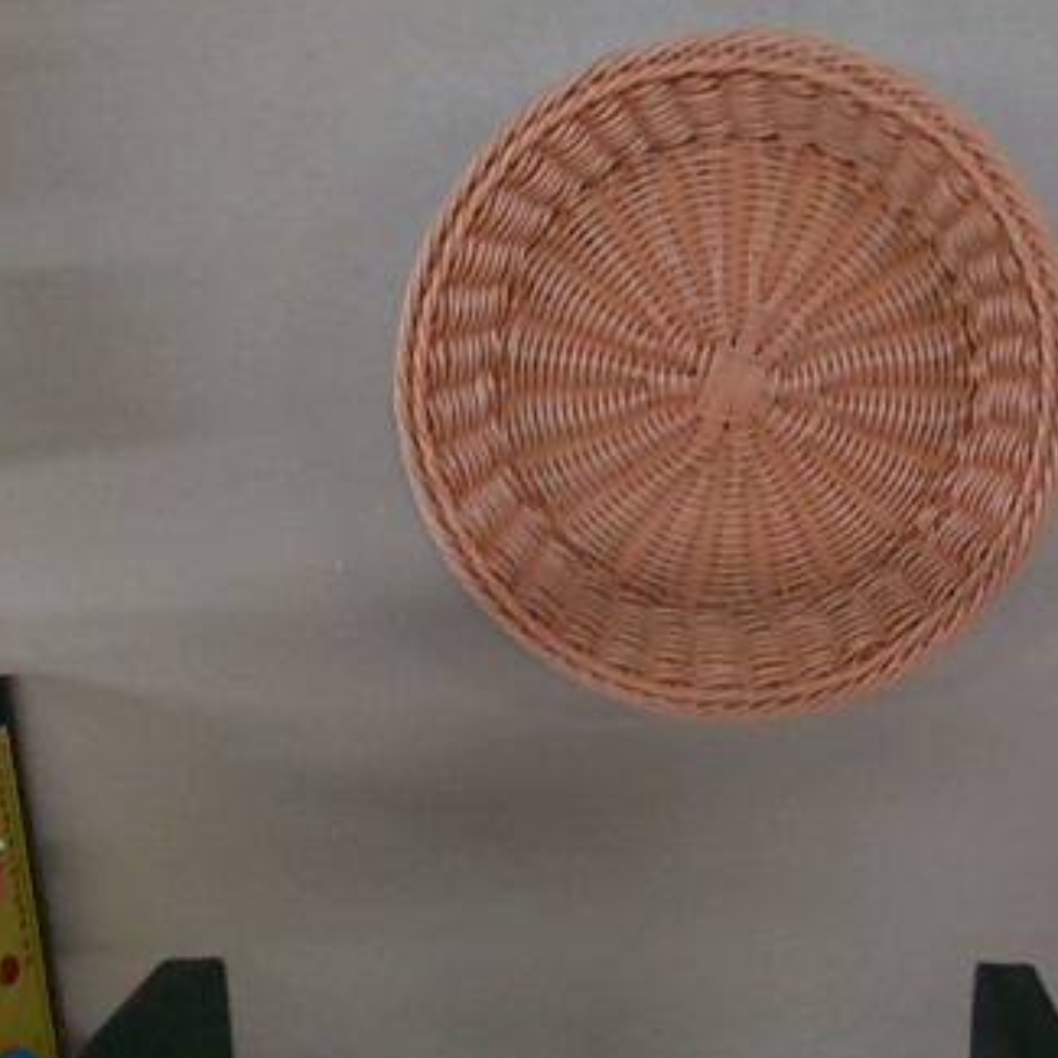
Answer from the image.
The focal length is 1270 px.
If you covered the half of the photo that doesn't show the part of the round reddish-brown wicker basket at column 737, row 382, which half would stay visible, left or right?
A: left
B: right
B
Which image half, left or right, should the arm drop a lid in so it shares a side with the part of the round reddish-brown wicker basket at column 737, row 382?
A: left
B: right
B
